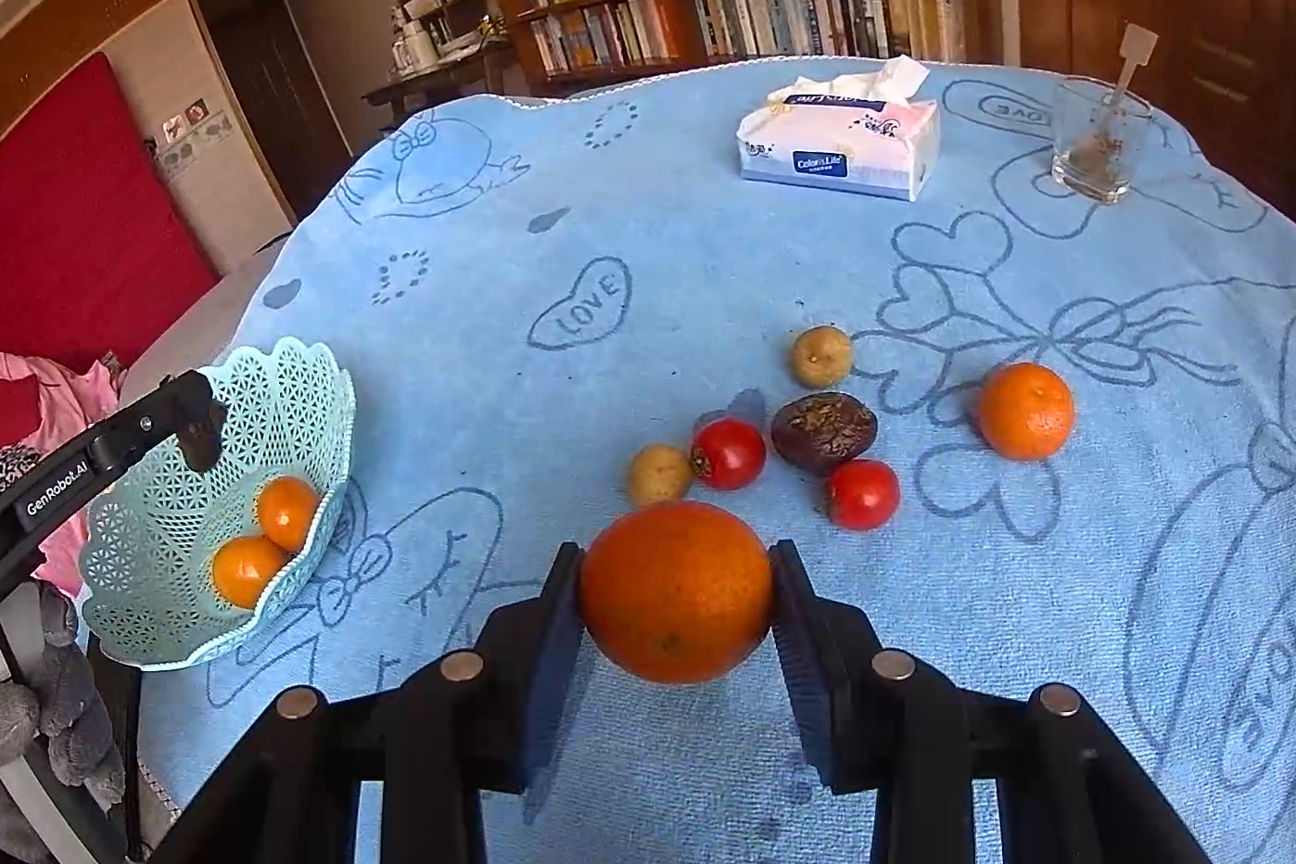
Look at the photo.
Image-space vertical direction needed to move the dark fruit at <829, 429> onto the tissue pack: up or down? up
If the tissue pack is your reference, is the round orange citrus fruit at <674, 584> up or down in this image? down
Is the width of the dark fruit at <829, 429> smaller than 8cm? Answer yes or no. yes
Depth check: is the round orange citrus fruit at <674, 584> closer to or farther from the camera than the dark fruit at <829, 429> is? Answer closer or farther. closer
So to get the tissue pack to the round orange citrus fruit at <674, 584>, are we moving it closer to the camera or farther from the camera? closer
